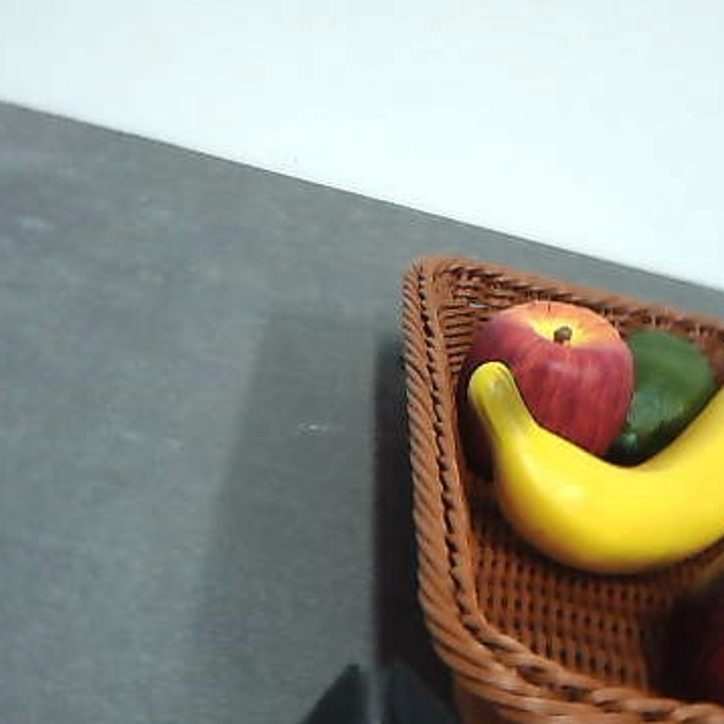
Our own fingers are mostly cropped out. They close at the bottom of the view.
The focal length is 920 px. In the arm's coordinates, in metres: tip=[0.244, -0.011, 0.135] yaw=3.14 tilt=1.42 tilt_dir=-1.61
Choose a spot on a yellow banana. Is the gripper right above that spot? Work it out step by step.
Yellow banana: at (648, 492)
Spot straight below the gripper: below the picture
Gap right in the picture ≈ 0.114 m
Gap up in the picture ≈ 0.188 m
Picture right, in the arm's axes = (cos(yaw), sin(yaw)) = (cos(3.14), sin(3.14)) = (-1.000, 0.002)
Picture up, in the arm's axes = (-sin(yaw), cos(yaw)) = (-0.002, -1.000)
Move = gap right × picture right + gap up × picture up = 0.114 × (-1.000, 0.002) + 0.188 × (-0.002, -1.000) = (-0.114, -0.188) m
Target = tip + move = (0.244, -0.011) + (-0.114, -0.188) = (0.130, -0.199) m
Distance to move = √((-0.114)² + (-0.188)²) = 0.220 m
Lined up (within 0.02 m)? 0.220 ≥ 0.02, so no
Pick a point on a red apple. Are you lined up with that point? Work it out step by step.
Red apple: at (557, 371)
Spot straight below the gripper: below the picture
Gap right in the picture ≈ 0.078 m
Gap up in the picture ≈ 0.226 m
Picture right, in the arm's axes = (cos(yaw), sin(yaw)) = (cos(3.14), sin(3.14)) = (-1.000, 0.002)
Picture up, in the arm's axes = (-sin(yaw), cos(yaw)) = (-0.002, -1.000)
Move = gap right × picture right + gap up × picture up = 0.078 × (-1.000, 0.002) + 0.226 × (-0.002, -1.000) = (-0.078, -0.226) m
Target = tip + move = (0.244, -0.011) + (-0.078, -0.226) = (0.166, -0.237) m
Distance to move = √((-0.078)² + (-0.226)²) = 0.239 m
Lined up (within 0.02 m)? 0.239 ≥ 0.02, so no
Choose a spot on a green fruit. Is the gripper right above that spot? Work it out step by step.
Green fruit: at (666, 383)
Spot straight below the gripper: below the picture
Gap right in the picture ≈ 0.141 m
Gap up in the picture ≈ 0.272 m
Picture right, in the arm's axes = (cos(yaw), sin(yaw)) = (cos(3.14), sin(3.14)) = (-1.000, 0.002)
Picture up, in the arm's axes = (-sin(yaw), cos(yaw)) = (-0.002, -1.000)
Move = gap right × picture right + gap up × picture up = 0.141 × (-1.000, 0.002) + 0.272 × (-0.002, -1.000) = (-0.142, -0.272) m
Target = tip + move = (0.244, -0.011) + (-0.142, -0.272) = (0.102, -0.283) m
Distance to move = √((-0.142)² + (-0.272)²) = 0.307 m
Lined up (within 0.02 m)? 0.307 ≥ 0.02, so no
